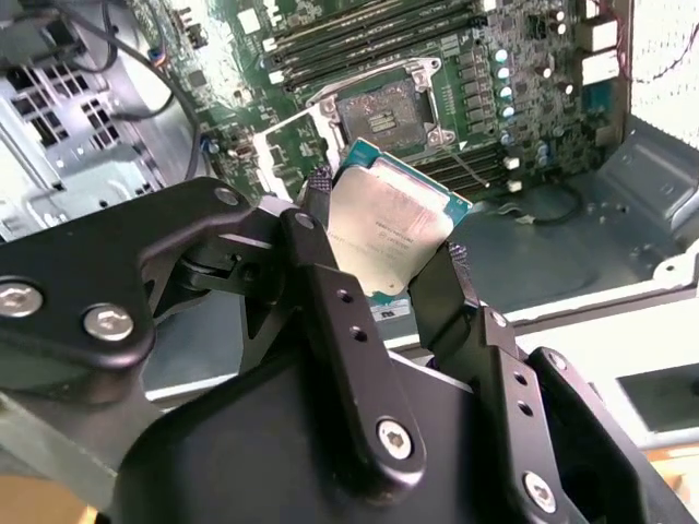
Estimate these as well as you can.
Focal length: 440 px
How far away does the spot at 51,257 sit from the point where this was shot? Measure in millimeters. 66 millimeters
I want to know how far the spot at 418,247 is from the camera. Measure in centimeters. 15.0 centimeters
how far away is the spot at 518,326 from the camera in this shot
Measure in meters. 0.249 meters
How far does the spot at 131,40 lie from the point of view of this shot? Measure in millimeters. 316 millimeters
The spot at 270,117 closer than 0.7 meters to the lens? Yes
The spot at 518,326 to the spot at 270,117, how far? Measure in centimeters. 23.3 centimeters
